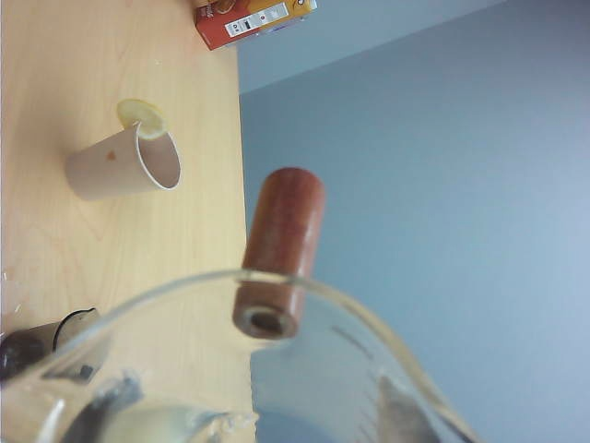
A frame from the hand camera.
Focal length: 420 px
| the red-orange carton at pixel column 253, row 18 depth | 0.86 metres. |
| the surface at column 369, row 281 depth | 1.75 metres. |
| the surface at column 315, row 41 depth | 2.29 metres. |
| the surface at column 489, row 316 depth | 1.54 metres. |
| the surface at column 445, row 253 depth | 1.69 metres. |
